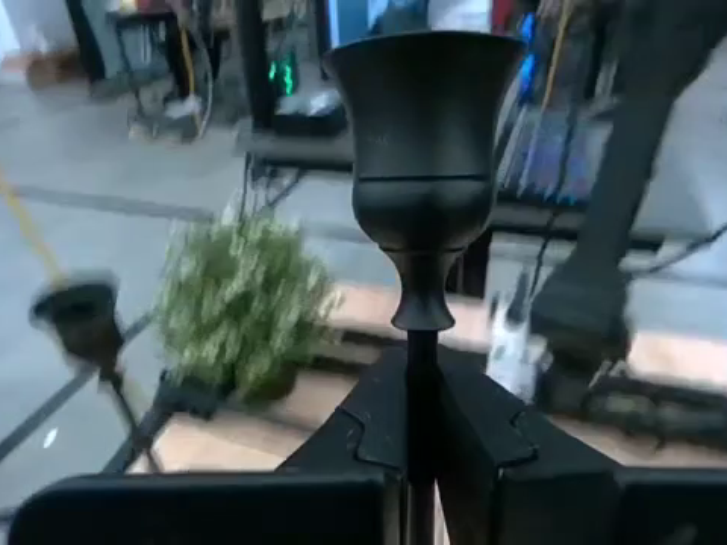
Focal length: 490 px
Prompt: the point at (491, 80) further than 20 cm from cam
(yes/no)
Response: no

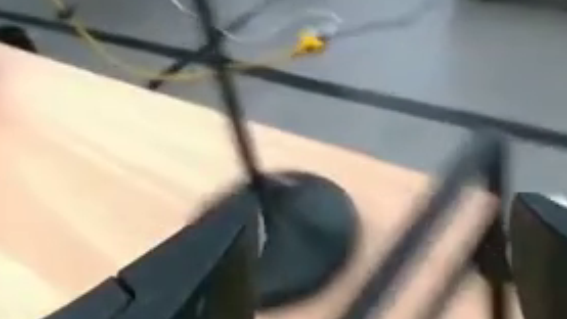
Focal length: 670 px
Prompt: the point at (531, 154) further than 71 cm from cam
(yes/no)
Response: yes

